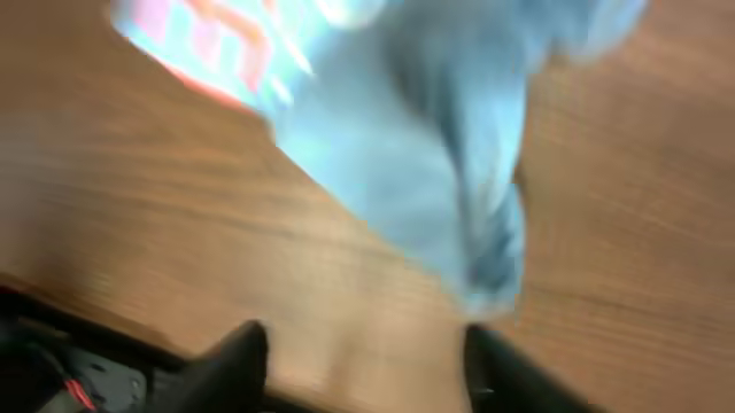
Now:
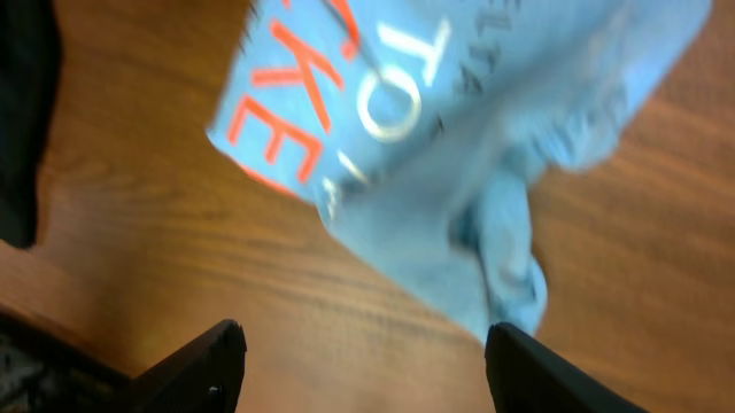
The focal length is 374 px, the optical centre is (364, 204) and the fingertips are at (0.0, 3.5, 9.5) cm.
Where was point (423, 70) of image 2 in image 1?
out of view
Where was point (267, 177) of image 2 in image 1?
[201, 80]
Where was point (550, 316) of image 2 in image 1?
[538, 233]
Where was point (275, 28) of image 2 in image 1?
out of view
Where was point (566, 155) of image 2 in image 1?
[576, 27]
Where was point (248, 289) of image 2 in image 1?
[204, 222]
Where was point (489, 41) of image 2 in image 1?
out of view
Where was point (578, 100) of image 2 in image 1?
out of view
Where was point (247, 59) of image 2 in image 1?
out of view
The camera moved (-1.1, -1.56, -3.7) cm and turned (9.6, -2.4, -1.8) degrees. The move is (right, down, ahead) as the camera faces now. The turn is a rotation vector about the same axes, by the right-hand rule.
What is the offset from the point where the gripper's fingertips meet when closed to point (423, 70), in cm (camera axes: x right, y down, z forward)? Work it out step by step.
Same point in image 1: out of view, so can't triangulate
Depth by eye ≈ 18.8 cm
Right of the camera = (x − centre x) × depth / focal length = (423 − 364) × 18.8 / 374 = 3.0 cm
Down from the camera = (y − centre y) × depth / focal length = (70 − 204) × 18.8 / 374 = -6.7 cm
From the fingertips = (right, down, depth) − fingertips = (3.0, -6.7, 18.8) − (0.0, 3.5, 9.5) = (3.0, -10.2, 9.3) cm
If I closed now, would that point be between the fingertips? no
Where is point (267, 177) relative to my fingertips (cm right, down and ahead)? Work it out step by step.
Same point in image 1: (201, 80)
Lens distortion: small
With the camera's turn undone = (201, 80) rotated by (-9.6, 2.4, 1.8) degrees = (228, 143)
Shift in x = 228 − 267 = -39 px
Pixels from centre = 228 − 364 = -136 px
Depth = (focal length × move right − pixels from centre × move ahead) / shift = (374 × (-1.1) − (-136) × (-3.7)) / (-39) = (-411.4 − 503.2) / (-39) = -914.6 / (-39) = 23.5 cm
Right of the camera = (x − centre x) × depth / focal length = (267 − 364) × 23.5 / 374 = -6.1 cm
Down from the camera = (y − centre y) × depth / focal length = (177 − 204) × 23.5 / 374 = -1.7 cm
From the fingertips = (right, down, depth) − fingertips = (-6.1, -1.7, 23.5) − (0.0, 3.5, 9.5) = (-6.1, -5.2, 14.0) cm
If I closed now, would that point be between the fingertips? no
